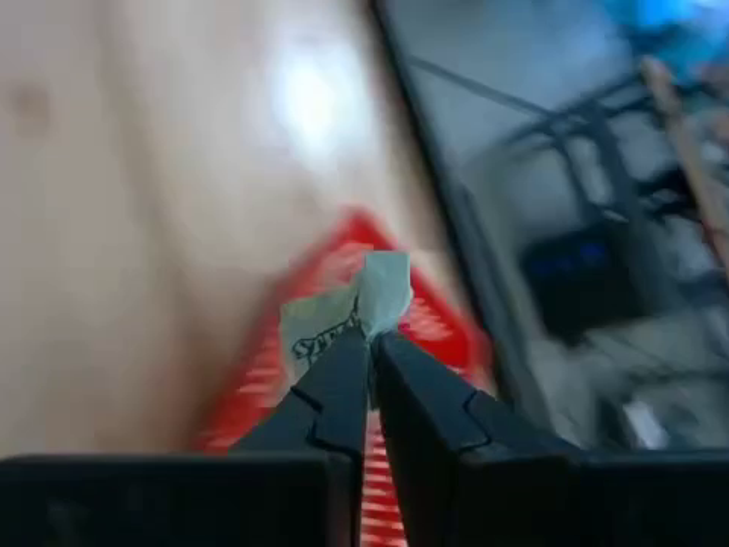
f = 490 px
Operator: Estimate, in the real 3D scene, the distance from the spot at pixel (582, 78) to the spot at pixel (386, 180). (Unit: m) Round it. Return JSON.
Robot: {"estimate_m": 2.5}
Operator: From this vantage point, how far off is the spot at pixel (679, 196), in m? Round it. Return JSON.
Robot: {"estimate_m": 2.5}
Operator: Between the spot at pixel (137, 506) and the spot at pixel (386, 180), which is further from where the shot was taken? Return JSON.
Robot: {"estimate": "spot at pixel (386, 180)"}
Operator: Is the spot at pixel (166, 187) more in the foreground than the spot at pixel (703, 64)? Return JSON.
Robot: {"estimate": true}
